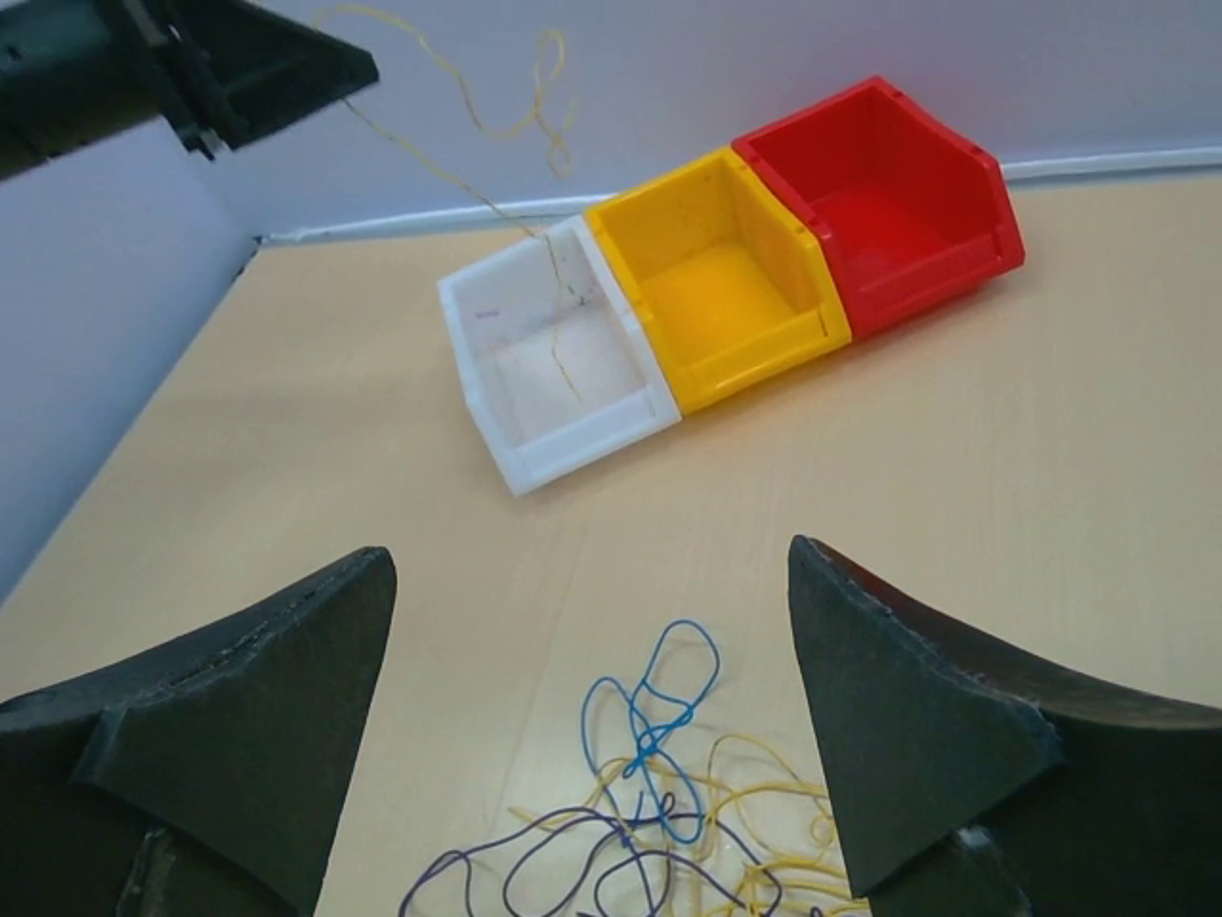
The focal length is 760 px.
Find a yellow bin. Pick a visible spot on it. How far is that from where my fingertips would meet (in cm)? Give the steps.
Where the fingertips would meet: pixel (588, 561), depth ≈ 14.9 cm
Yellow bin: pixel (722, 276), depth ≈ 58.4 cm
Ahead = object depth - fingertip depth = 58.4 - 14.9 = 43.5 cm
Right of the fingertips ≈ 8.9 cm
Down from the fingertips ≈ -16.4 cm
Distance = √(ahead² + right² + down²) = √(43.5² + 8.9² + (-16.4)²) = 47.3 cm
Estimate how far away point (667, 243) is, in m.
0.59
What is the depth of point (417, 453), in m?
0.58
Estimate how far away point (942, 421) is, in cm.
45.9
